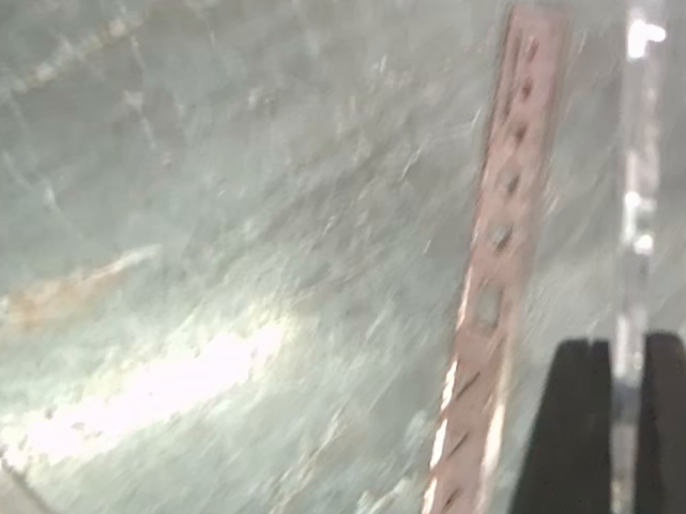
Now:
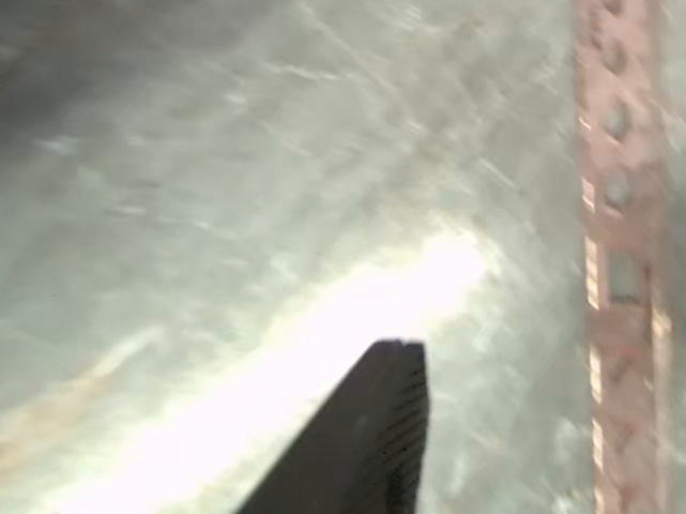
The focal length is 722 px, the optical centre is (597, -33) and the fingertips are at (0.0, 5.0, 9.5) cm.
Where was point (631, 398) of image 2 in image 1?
[473, 411]
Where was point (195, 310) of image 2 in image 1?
[184, 242]
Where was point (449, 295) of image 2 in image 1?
[358, 284]
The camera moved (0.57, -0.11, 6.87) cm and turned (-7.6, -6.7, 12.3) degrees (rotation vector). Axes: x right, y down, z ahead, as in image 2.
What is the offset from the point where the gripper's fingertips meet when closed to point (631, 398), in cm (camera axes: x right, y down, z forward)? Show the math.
Same point in image 1: (473, 411)
Lens distortion: small
Without the rotation = (473, 411) rotated by (7.6, 6.7, -12.3) degrees = (644, 293)
Disparity in y = 293 - 398 = -105 px
Pixels from centre = 293 - (-33) = 326 px
Depth = (focal length * move down - pixels from centre * move ahead) / disparity = (722 * (-0.11) - 326 * 6.87) / (-105) = (-79.42 - 2239.62) / (-105) = -2319.04 / (-105) = 22.1 cm
Right of the camera ≈ 1.1 cm
Down from the camera ≈ 12.4 cm
From the fingertips = (right, down, depth) - fingertips = (1.1, 12.4, 22.1) - (0.0, 5.0, 9.5) = (1.1, 7.4, 12.6) cm
Between the fingers? no
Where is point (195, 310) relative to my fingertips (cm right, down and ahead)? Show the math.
Same point in image 1: (184, 242)
Lens distortion: small
Without the rotation = (184, 242) rotated by (7.6, 6.7, -12.3) degrees = (355, 191)
Disparity in x = 355 - 195 = 160 px
Pixels from centre = 355 - 597 = -242 px
Depth = (focal length * move right - pixels from centre * move ahead) / disparity = (722 * 0.57 - (-242) * 6.87) / 160 = (411.54 - (-1662.54)) / 160 = 2074.08 / 160 = 13.0 cm
Right of the camera ≈ -7.3 cm
Down from the camera ≈ 5.7 cm
From the fingertips = (right, down, depth) - fingertips = (-7.3, 5.7, 13.0) - (0.0, 5.0, 9.5) = (-7.3, 0.7, 3.5) cm
Between the fingers? no
